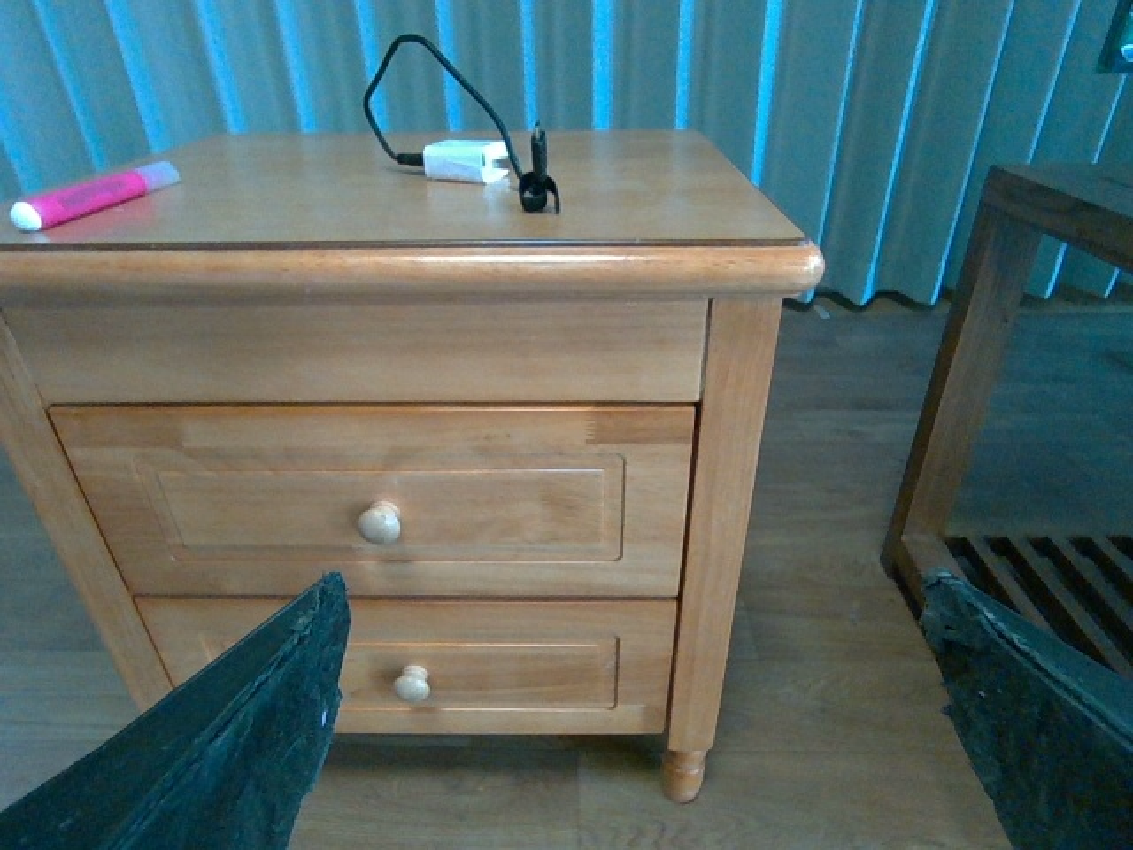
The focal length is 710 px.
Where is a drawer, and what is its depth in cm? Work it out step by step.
Location: (215, 500)
Edge pixels: (87, 501), (685, 501)
Apparent size = 685 - 87 = 598 px
Actual size ≈ 36.7 cm
Depth = focal length × actual size / apparent size = 710 × 36.7 / 598 = 43.6 cm
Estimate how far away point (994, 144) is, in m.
1.260
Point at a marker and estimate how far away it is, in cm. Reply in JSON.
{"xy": [45, 211], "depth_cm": 37.3}
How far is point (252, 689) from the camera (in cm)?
7.3
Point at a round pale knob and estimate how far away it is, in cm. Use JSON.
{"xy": [379, 523], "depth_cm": 41.5}
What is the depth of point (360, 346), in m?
0.373
